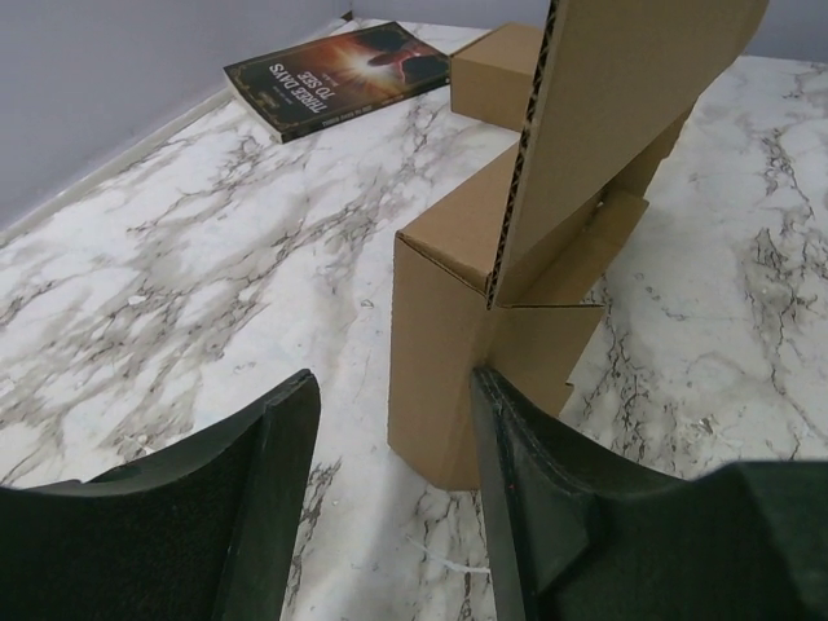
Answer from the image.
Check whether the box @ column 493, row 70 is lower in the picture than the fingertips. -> No.
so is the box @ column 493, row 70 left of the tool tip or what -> No.
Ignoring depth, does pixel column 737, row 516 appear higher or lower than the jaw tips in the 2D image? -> Lower.
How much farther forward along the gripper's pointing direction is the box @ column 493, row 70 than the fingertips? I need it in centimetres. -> 33.8 cm.
